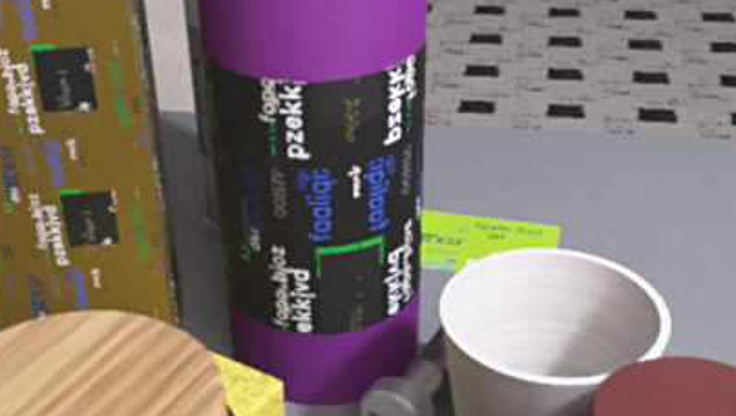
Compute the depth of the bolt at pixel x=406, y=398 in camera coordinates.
Around 0.434 metres

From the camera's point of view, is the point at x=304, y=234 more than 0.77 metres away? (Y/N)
N

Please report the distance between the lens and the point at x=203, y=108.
Around 0.566 metres

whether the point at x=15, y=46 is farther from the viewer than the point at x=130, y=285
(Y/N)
N

